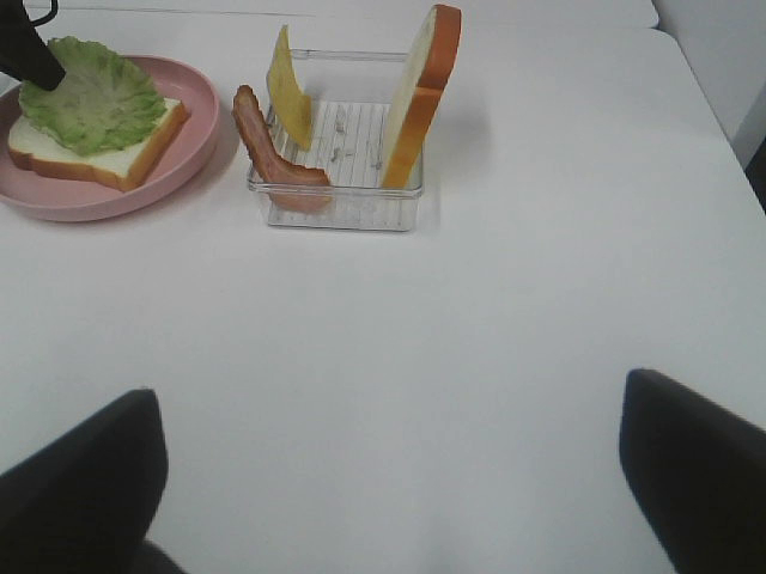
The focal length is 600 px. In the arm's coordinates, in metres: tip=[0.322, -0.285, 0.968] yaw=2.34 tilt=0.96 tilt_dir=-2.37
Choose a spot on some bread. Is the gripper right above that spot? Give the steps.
Bread: at (121, 170)
Where the gripper would land: below the image
Gap right in the image ≈ -0.206 m
Gap up in the image ≈ 0.297 m
Image right, in the arm's axes = (cos(yaw), sin(yaw)) = (cos(2.34), sin(2.34)) = (-0.696, 0.718)
Image up, in the arm's axes = (-sin(yaw), cos(yaw)) = (-0.718, -0.696)
Move = gap right * image right + gap up * image up = -0.206 * (-0.696, 0.718) + 0.297 * (-0.718, -0.696) = (-0.070, -0.355) m
Goal = tip + move = (0.322, -0.285) + (-0.070, -0.355) = (0.252, -0.640) m
Length of the move = sqrt((-0.070)^2 + (-0.355)^2) = 0.362 m
Lined up (within 0.02 m)? 0.362 >= 0.02, so no
